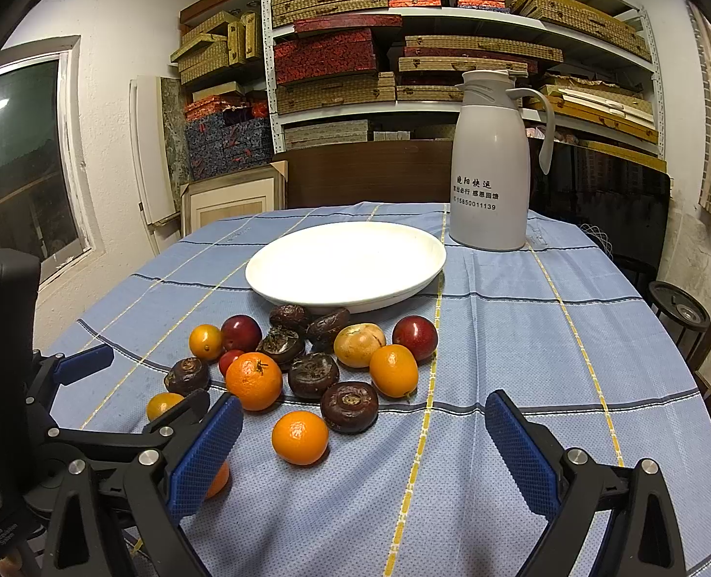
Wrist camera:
From the viewpoint of this photo, the spot at (151, 155) is 1.17 m away.
Between the spot at (359, 134) and the spot at (459, 297), the distance is 1.12 m.
From the lens, the spot at (161, 472) is about 0.06 m away.
Measured point to point, the spot at (161, 472) and the spot at (328, 503) are 0.12 m apart.
